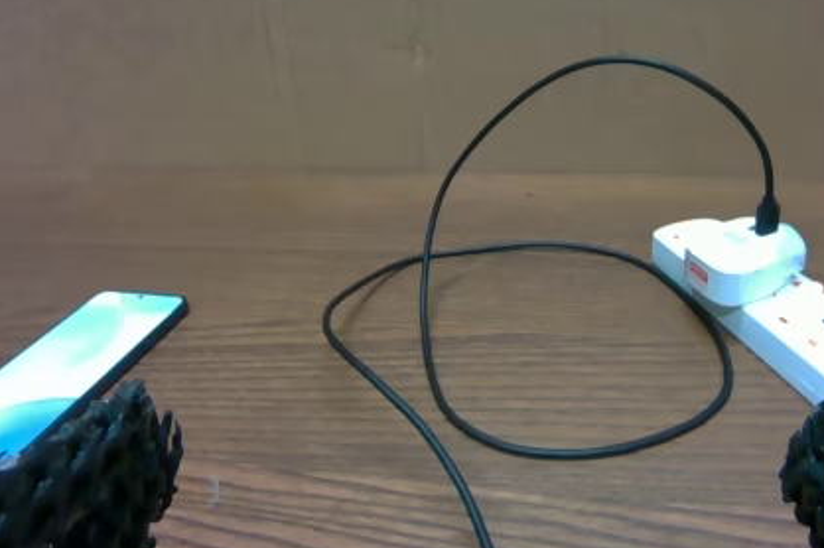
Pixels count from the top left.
Along the gripper's pointing direction, the phone at (x=89, y=349) lies ahead of the fingertips by 25 cm.
With respect to the fingers, the phone at (x=89, y=349) is located on the left.
The TCP must translate sideways to align with the power strip at (x=821, y=343), by 18 cm right.
